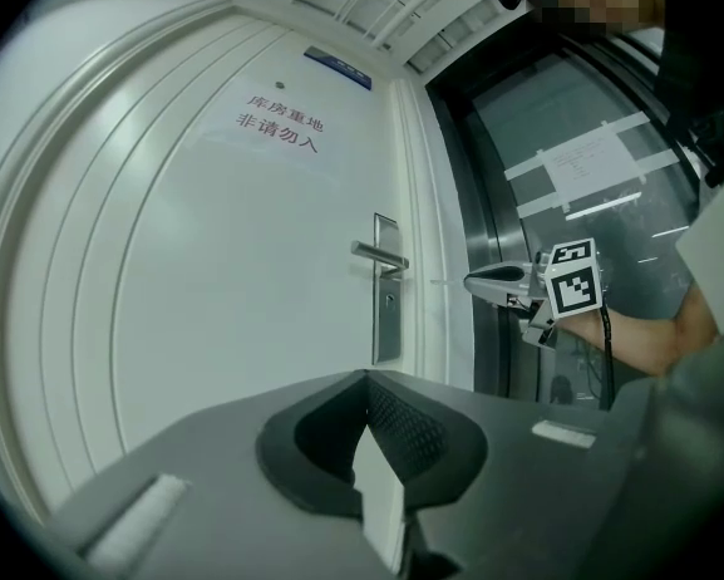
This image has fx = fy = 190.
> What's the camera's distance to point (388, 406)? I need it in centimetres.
8.4 cm
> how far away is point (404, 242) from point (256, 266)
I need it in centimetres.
33.2 cm
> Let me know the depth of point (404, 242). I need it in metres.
0.448 m
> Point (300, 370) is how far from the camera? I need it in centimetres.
29.0 cm
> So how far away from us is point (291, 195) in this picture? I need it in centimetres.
31.3 cm
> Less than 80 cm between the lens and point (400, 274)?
Yep
